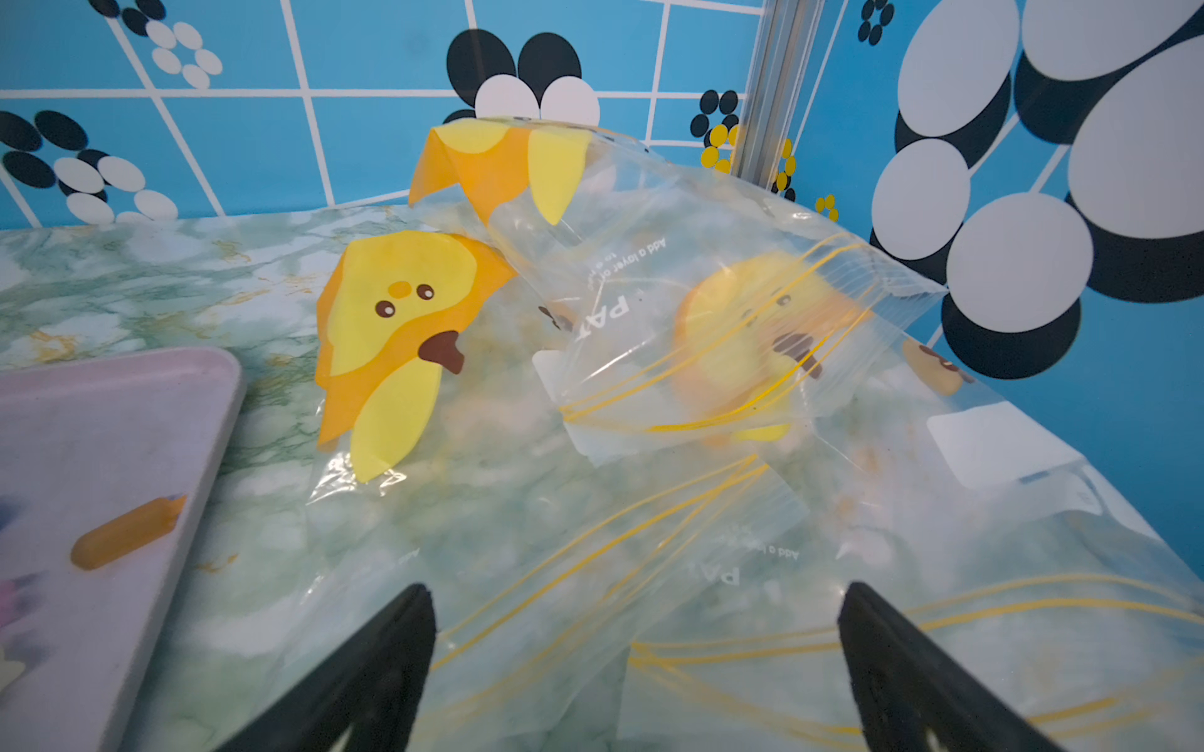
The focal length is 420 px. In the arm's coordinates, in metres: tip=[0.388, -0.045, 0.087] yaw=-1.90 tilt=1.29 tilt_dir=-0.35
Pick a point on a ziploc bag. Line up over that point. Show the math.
Ziploc bag: at (967, 568)
Where the gripper would land: (610, 691)
Error right in the picture ≈ 0.157 m
Error up in the picture ≈ 0.046 m
Picture right, in the arm's axes = (cos(yaw), sin(yaw)) = (cos(-1.90), sin(-1.90)) = (-0.323, -0.946)
Picture up, in the arm's axes = (-sin(yaw), cos(yaw)) = (0.946, -0.323)
Move = error right × picture right + error up × picture up = 0.157 × (-0.323, -0.946) + 0.046 × (0.946, -0.323) = (-0.007, -0.163) m
Goal = tip + move = (0.388, -0.045) + (-0.007, -0.163) = (0.381, -0.208) m
Distance to move = √((-0.007)² + (-0.163)²) = 0.163 m
Lined up to begin with (within 0.02 m)? 0.163 ≥ 0.02, so no
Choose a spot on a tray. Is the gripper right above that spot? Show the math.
Tray: at (148, 437)
Where the gripper would land: (610, 691)
Error right in the picture ≈ -0.210 m
Error up in the picture ≈ 0.080 m
Picture right, in the arm's axes = (cos(yaw), sin(yaw)) = (cos(-1.90), sin(-1.90)) = (-0.323, -0.946)
Picture up, in the arm's axes = (-sin(yaw), cos(yaw)) = (0.946, -0.323)
Move = error right × picture right + error up × picture up = -0.210 × (-0.323, -0.946) + 0.080 × (0.946, -0.323) = (0.144, 0.173) m
Goal = tip + move = (0.388, -0.045) + (0.144, 0.173) = (0.532, 0.128) m
Distance to move = √(0.144² + 0.173²) = 0.225 m
Lined up (within 0.02 m)? 0.225 ≥ 0.02, so no
